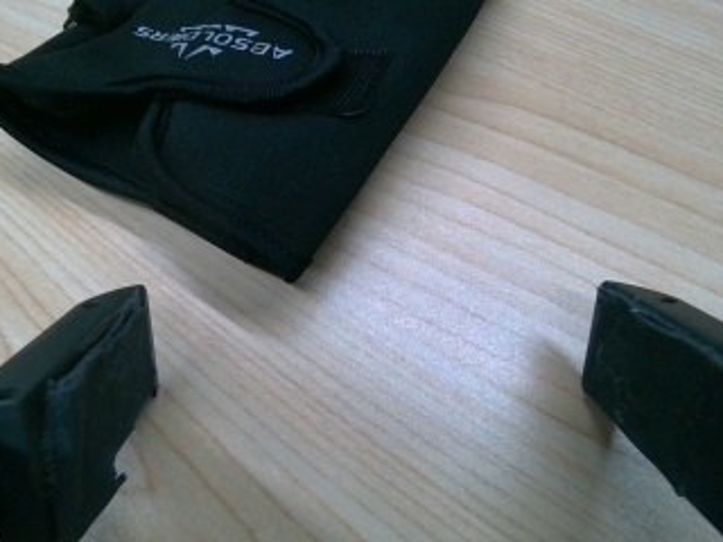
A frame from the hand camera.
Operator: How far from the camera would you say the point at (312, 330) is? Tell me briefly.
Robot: Looks like 4.1 in.
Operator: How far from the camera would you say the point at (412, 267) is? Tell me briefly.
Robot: Looks like 4.5 in.
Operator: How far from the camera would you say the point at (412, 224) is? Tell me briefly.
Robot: Looks like 4.7 in.
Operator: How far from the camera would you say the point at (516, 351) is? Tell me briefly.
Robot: Looks like 4.2 in.
